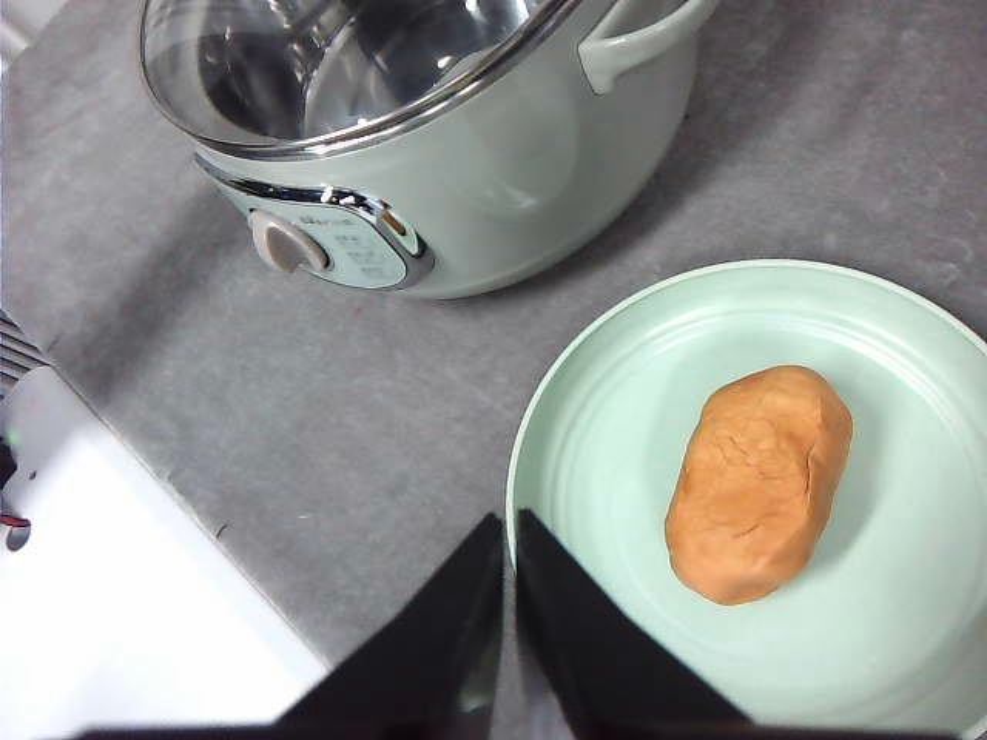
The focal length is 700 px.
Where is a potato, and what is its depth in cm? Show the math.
Position in the image: (768, 446)
Opposite edges: (720, 603), (794, 366)
Size in the image = sqrt((794 - 720)^2 + (603 - 366)^2) = 248 px
Real size ≈ 8.8 cm
Distance = focal length * real size / size in the image = 700 * 8.8 / 248 = 24.8 cm
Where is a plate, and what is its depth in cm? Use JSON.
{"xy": [872, 640], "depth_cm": 25.2}
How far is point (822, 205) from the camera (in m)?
0.328
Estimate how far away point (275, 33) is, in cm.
39.0
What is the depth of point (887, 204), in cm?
31.8
